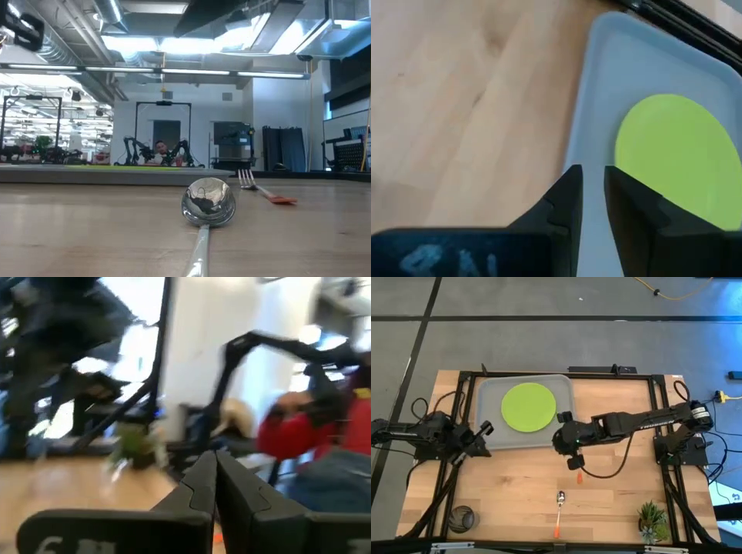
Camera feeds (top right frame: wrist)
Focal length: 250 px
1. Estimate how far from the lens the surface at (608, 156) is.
35.4 centimeters
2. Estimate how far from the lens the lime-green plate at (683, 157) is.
39.2 centimeters
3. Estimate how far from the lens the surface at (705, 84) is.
46.8 centimeters
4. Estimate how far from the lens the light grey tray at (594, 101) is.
37.4 centimeters
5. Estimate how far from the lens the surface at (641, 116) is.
38.2 centimeters
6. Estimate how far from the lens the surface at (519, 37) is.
36.7 centimeters
